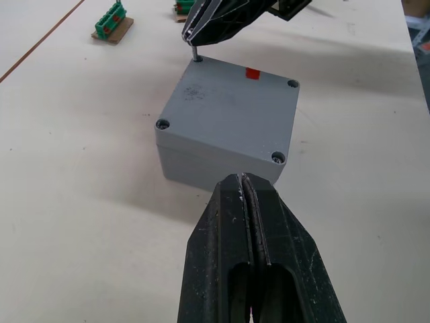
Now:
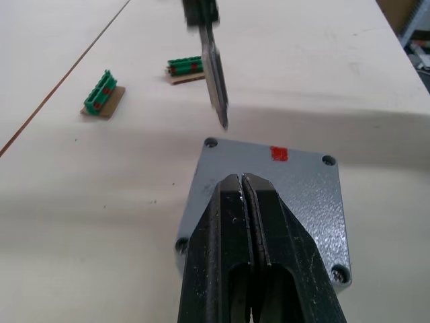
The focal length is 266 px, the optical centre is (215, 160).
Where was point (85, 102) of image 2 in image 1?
[96, 25]
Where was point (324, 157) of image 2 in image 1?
[289, 81]
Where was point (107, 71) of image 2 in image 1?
[118, 1]
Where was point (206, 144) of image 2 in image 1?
[193, 59]
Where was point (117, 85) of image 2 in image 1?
[127, 15]
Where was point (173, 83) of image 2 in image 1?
[177, 20]
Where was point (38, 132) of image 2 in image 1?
[52, 49]
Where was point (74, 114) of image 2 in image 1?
[85, 36]
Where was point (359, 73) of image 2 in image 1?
[356, 34]
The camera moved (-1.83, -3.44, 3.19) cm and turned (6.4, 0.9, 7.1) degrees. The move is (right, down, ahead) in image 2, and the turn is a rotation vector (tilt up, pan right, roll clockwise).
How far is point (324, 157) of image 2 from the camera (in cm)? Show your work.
In image 1: (289, 81)
Lens distortion: small
With the camera's turn undone = (289, 81) rotated by (-6.4, -0.9, -7.1) degrees = (274, 105)
Shift in y = 105 − 157 = -52 px
Pixels from centre = 105 − 160 = -55 px
Depth = (focal length × move down − pixels from centre × move ahead) ÷ shift = (266 × (-3.44) − (-55) × 3.19) ÷ (-52) = (-915.04 − (-175.45)) ÷ (-52) = -739.59 ÷ (-52) = 14.2 cm
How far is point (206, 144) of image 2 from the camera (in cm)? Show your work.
In image 1: (193, 59)
Lens distortion: small
With the camera's turn undone = (193, 59) rotated by (-6.4, -0.9, -7.1) degrees = (179, 95)
Shift in y = 95 − 144 = -49 px
Pixels from centre = 95 − 160 = -65 px
Depth = (focal length × move down − pixels from centre × move ahead) ÷ shift = (266 × (-3.44) − (-65) × 3.19) ÷ (-49) = (-915.04 − (-207.35)) ÷ (-49) = -707.69 ÷ (-49) = 14.4 cm
